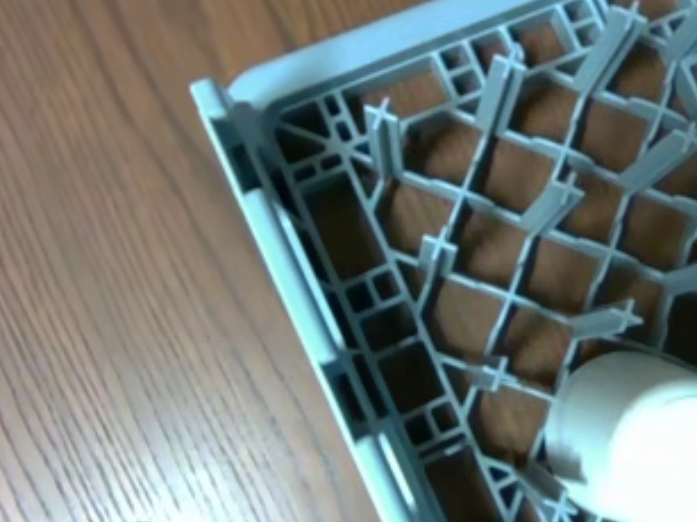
Question: Find the distance between the point at (x=514, y=266) and the camera.
Options: 0.361 meters | 1.214 meters | 0.662 meters
Answer: 0.361 meters

Question: Give me the depth of the point at (x=659, y=271).
Options: 0.352 meters | 0.175 meters
Answer: 0.352 meters

Question: nearer the camera? the point at (x=323, y=341) or the point at (x=71, y=69)
Options: the point at (x=71, y=69) | the point at (x=323, y=341)
Answer: the point at (x=323, y=341)

Question: What depth does the camera see the point at (x=575, y=298) at?
Options: 0.049 meters | 0.184 meters | 0.358 meters | 0.095 meters
Answer: 0.358 meters

